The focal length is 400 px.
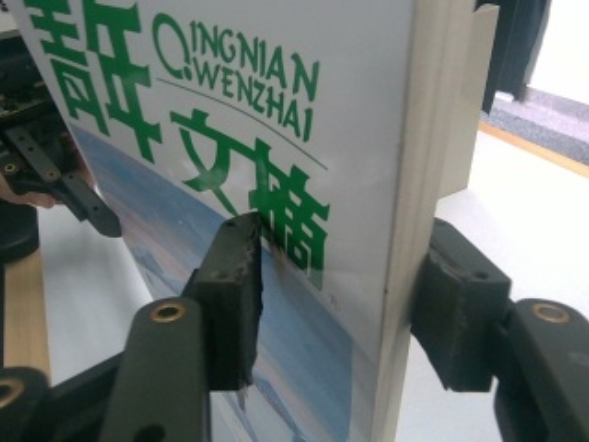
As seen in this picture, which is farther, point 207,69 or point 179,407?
point 207,69

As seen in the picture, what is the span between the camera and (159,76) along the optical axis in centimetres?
10.1

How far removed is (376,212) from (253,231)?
32mm

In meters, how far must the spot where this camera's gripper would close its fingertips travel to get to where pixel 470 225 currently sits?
0.29

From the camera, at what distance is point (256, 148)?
86mm

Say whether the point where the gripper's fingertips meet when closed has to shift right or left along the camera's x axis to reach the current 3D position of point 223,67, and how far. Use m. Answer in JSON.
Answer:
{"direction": "left", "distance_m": 0.024}

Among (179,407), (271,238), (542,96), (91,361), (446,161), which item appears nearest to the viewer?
(179,407)

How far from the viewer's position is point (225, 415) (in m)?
0.25

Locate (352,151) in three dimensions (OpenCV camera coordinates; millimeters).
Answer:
(10, -11, 66)

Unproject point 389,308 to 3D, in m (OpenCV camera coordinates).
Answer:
(0.018, 0.017, 0.077)

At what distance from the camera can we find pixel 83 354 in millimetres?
306

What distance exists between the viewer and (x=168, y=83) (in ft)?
0.33

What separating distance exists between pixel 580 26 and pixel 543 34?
0.14 meters

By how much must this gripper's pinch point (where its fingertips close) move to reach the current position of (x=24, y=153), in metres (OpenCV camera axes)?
(-0.165, -0.045, 0.118)

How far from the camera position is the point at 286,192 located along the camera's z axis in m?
0.09

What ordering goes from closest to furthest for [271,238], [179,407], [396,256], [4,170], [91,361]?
[179,407], [396,256], [271,238], [4,170], [91,361]

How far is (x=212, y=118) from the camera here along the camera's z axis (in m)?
0.09

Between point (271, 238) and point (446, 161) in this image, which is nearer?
point (271, 238)

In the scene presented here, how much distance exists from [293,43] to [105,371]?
0.06 meters

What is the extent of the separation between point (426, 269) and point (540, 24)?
1997 millimetres

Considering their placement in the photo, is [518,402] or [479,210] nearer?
[518,402]

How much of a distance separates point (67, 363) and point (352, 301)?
0.30 meters

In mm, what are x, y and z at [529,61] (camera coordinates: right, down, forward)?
(1031, -700, 1736)

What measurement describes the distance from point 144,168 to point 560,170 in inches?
16.46

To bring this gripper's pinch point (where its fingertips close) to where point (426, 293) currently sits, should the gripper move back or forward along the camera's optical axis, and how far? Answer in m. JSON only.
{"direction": "back", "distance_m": 0.031}

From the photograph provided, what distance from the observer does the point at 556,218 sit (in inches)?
14.10

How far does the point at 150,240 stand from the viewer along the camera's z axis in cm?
21.1
